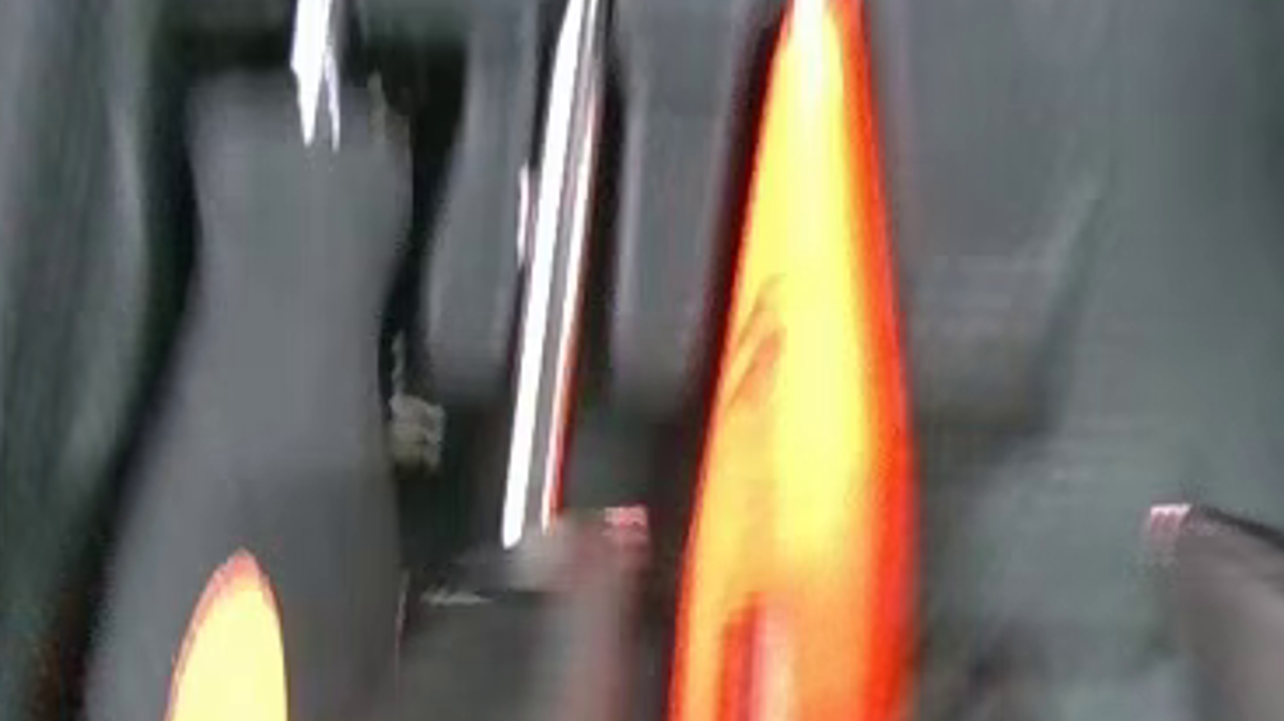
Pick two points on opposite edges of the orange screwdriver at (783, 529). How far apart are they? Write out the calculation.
Actual span ≈ 1.9 cm
Opposite edges: (695, 525), (912, 535)
Apparent span = sqrt((912 - 695)^2 + (535 - 525)^2) = 217 px
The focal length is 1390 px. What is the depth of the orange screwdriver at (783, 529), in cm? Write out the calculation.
Distance from the camera = focal length * actual span / apparent span = 1390 * 1.9 / 217 = 12.2 cm
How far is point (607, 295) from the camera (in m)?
0.12
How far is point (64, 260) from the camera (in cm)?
11.2
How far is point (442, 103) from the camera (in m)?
0.12
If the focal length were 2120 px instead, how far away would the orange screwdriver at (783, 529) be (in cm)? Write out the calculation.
Distance from the camera = focal length * actual span / apparent span = 2120 * 1.9 / 217 = 18.6 cm
